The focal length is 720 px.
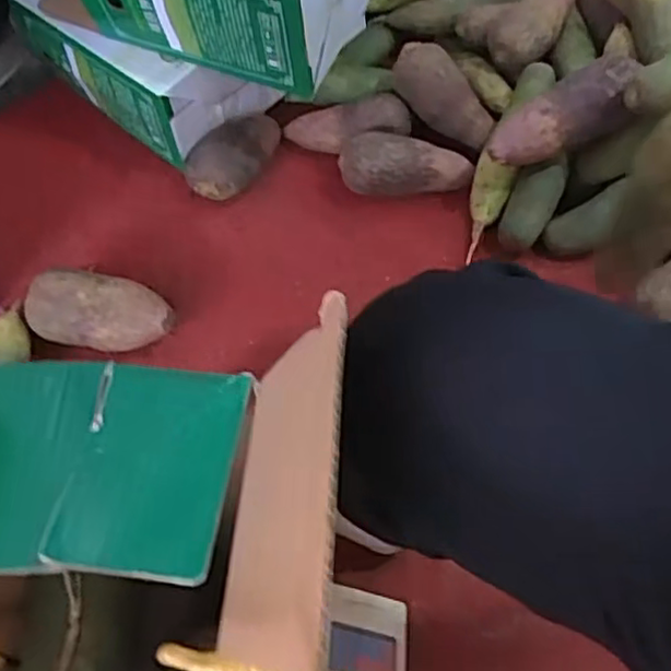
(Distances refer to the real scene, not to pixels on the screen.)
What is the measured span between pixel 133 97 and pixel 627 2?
2.057ft

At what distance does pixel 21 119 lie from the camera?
96.0 centimetres

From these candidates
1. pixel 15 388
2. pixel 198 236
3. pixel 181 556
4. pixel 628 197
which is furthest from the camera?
pixel 198 236

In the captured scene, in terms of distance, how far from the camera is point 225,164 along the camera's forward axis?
853 millimetres

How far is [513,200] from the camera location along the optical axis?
2.674 feet

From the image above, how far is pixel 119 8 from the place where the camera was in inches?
30.54

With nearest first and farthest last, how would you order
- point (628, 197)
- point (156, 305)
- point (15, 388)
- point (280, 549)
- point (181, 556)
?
point (280, 549), point (181, 556), point (15, 388), point (628, 197), point (156, 305)

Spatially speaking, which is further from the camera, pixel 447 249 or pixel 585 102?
pixel 447 249

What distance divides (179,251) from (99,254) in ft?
0.293

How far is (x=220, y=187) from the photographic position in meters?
0.860

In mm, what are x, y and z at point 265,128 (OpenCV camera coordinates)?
(-89, -265, 916)

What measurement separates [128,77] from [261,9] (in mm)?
207

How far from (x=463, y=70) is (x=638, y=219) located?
0.411 metres

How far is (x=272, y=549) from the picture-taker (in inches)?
9.89

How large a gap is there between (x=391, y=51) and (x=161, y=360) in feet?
1.885

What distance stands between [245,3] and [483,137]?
0.353m

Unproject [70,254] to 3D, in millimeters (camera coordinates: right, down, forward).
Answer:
(-298, -94, 837)

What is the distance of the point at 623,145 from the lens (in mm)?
788

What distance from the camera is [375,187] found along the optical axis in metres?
0.854

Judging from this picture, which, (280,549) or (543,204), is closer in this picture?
(280,549)

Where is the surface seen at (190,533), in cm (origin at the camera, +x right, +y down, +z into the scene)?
(-5.5, 7.6, 29.1)

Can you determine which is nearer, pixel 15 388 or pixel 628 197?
pixel 15 388

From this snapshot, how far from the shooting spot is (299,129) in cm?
94.1
